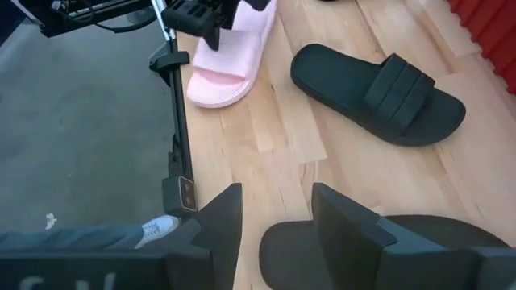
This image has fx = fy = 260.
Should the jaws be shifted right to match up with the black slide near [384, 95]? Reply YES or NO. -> YES.
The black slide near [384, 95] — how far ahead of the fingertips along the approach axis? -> 23.2 centimeters.
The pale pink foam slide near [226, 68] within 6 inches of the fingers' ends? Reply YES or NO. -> NO.
